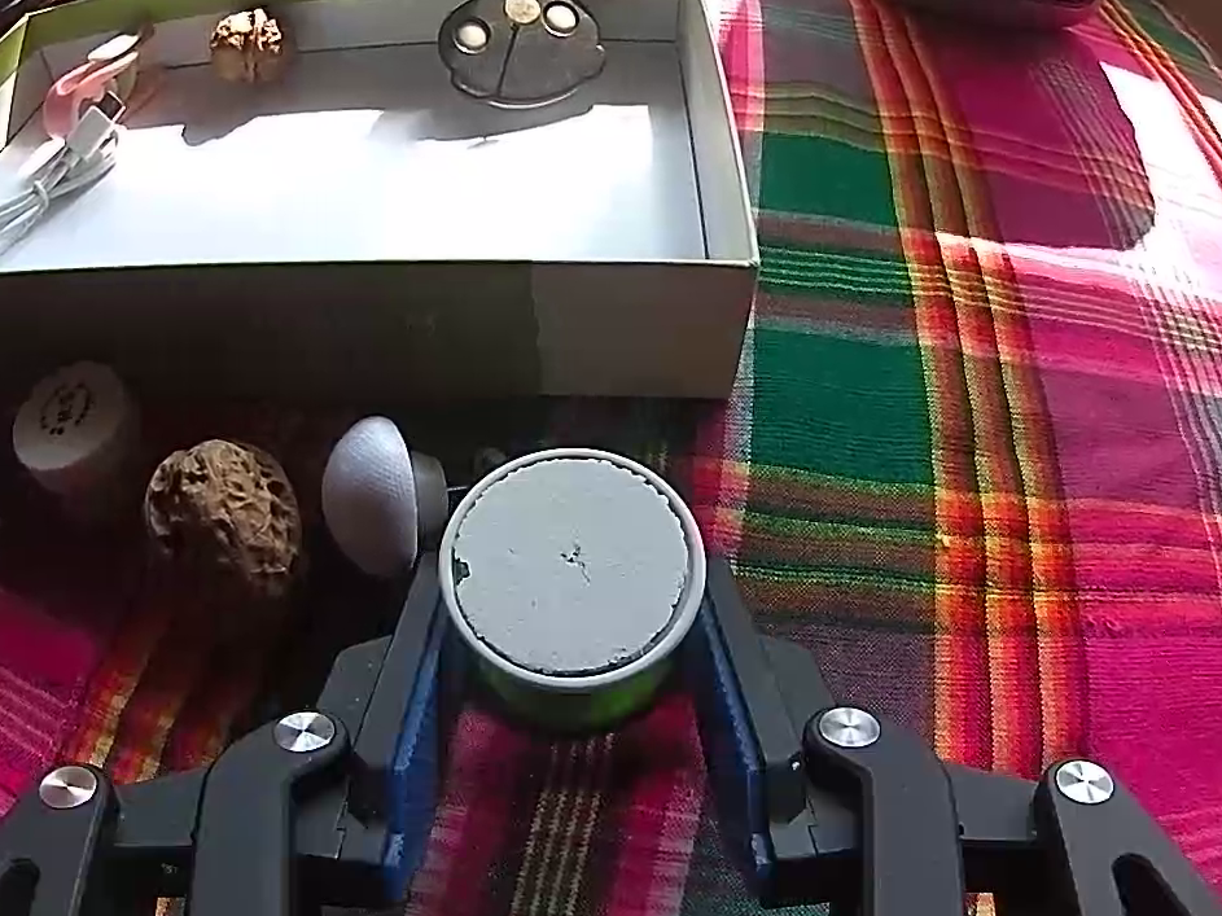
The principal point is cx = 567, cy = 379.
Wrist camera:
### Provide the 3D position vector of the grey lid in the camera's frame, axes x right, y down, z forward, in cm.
0.1, 2.3, 10.0

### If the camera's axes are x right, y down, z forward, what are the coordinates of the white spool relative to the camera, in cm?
-9.4, 0.7, 13.2

